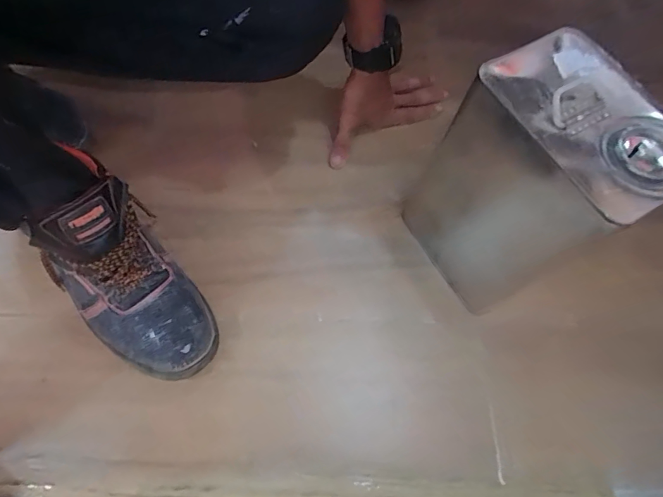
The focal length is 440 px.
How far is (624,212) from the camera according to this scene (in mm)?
299

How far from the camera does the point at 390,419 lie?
1.525 feet

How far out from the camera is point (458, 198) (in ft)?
1.65

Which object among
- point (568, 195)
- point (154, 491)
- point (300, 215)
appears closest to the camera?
point (568, 195)

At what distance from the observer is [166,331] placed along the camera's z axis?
0.42m

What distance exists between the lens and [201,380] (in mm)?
460

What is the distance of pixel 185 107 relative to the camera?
585mm

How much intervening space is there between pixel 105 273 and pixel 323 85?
0.37 m

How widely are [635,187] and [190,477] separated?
0.45 m

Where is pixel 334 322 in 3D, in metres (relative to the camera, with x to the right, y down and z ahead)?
(0.002, 0.084, 0.501)

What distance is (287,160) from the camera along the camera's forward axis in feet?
1.93

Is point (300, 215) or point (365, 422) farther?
point (300, 215)

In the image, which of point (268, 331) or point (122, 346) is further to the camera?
point (268, 331)

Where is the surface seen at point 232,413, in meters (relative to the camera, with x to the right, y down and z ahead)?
(-0.104, 0.173, 0.454)

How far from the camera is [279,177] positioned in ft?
1.90

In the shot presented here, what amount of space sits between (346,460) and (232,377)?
14.5 cm

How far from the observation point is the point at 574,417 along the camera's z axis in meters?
0.48

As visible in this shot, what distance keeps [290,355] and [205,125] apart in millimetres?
327

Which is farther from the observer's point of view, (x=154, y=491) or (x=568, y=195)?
(x=154, y=491)

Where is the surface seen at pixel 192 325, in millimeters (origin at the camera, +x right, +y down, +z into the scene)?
(-138, 77, 428)

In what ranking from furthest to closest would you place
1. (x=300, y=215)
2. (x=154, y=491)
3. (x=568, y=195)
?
(x=300, y=215), (x=154, y=491), (x=568, y=195)

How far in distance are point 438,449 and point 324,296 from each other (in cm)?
19.6

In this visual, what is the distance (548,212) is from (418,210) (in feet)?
0.75
